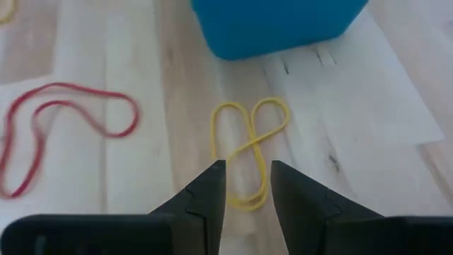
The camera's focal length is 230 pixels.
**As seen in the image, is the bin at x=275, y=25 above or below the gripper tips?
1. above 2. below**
1

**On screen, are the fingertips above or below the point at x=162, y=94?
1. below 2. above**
1

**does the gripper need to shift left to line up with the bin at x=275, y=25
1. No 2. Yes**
1

